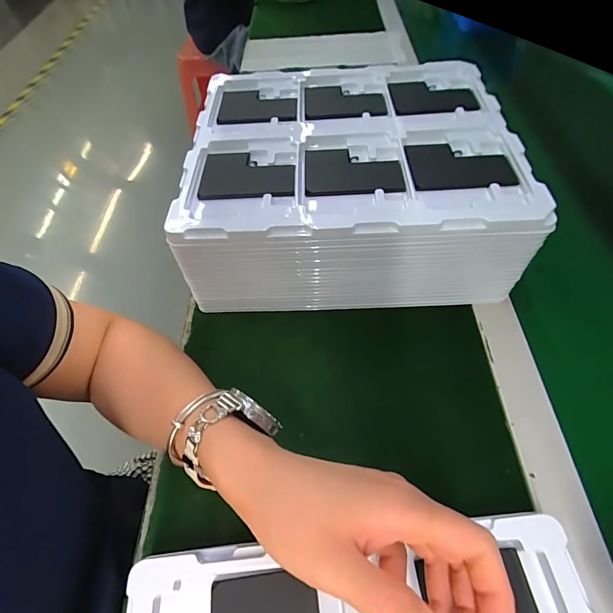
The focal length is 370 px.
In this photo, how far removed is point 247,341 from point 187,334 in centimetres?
6.2

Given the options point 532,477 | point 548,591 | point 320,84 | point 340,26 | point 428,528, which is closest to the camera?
point 428,528

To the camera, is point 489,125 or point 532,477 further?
point 489,125

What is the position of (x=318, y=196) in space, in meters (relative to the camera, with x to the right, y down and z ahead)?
(0.011, -0.100, 0.335)

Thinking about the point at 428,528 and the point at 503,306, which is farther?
the point at 503,306

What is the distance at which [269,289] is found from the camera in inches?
14.29

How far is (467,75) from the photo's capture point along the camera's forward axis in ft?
1.406

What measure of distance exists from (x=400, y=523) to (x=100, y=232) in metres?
1.791

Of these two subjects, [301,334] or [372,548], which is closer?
[372,548]

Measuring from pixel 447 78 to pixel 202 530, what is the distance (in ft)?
1.742

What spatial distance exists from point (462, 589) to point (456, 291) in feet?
0.820

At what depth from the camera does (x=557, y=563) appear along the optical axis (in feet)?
0.755

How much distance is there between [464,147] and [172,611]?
437mm

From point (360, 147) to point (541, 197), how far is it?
0.558ft

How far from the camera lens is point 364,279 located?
352mm

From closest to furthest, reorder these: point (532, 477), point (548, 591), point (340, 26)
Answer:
point (548, 591)
point (532, 477)
point (340, 26)

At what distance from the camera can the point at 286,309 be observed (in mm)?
390

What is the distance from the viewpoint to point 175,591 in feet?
0.781

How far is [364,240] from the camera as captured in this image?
1.009 ft

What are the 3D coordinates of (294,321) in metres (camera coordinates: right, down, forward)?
(-0.013, 0.016, 0.394)

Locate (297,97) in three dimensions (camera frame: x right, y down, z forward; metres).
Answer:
(-0.011, -0.252, 0.446)

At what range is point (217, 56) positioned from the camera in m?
1.555

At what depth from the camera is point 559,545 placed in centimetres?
23.4
